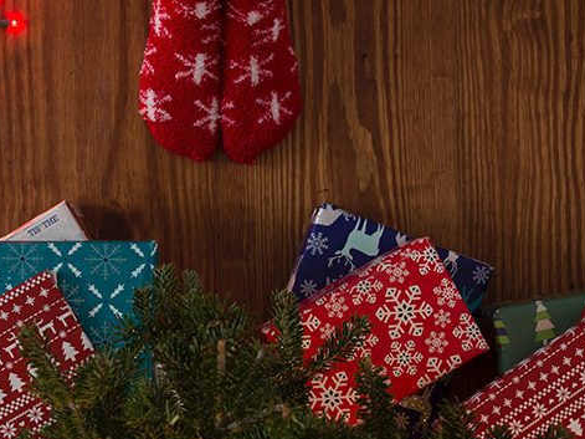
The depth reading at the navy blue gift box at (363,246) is 1.3 meters.
